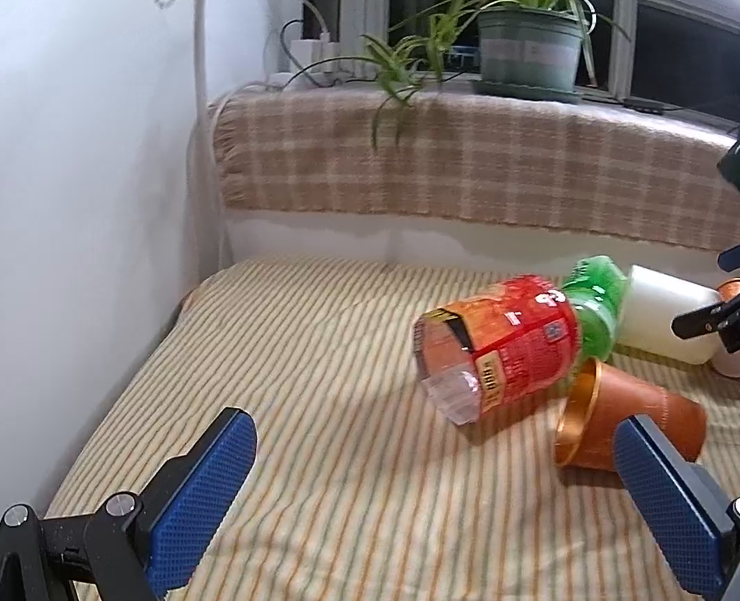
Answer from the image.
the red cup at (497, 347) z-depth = 24.9cm
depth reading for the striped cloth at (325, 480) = 25.0cm
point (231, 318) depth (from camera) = 41.5cm
